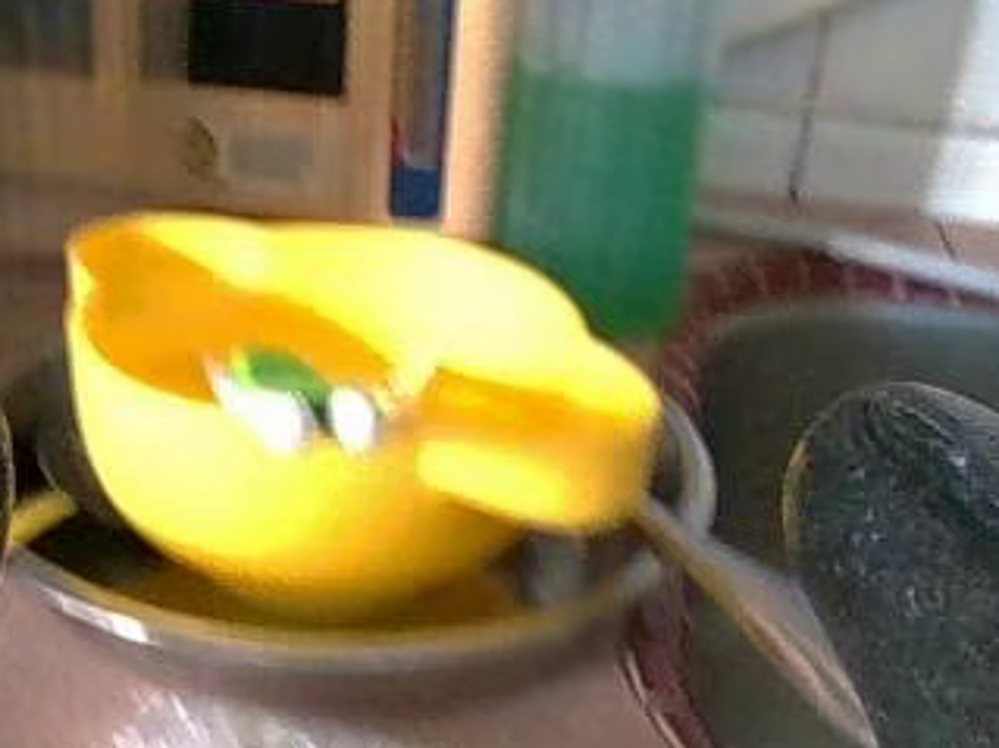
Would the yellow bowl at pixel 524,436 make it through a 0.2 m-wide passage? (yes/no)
Yes.
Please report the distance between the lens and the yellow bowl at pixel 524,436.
223 mm.
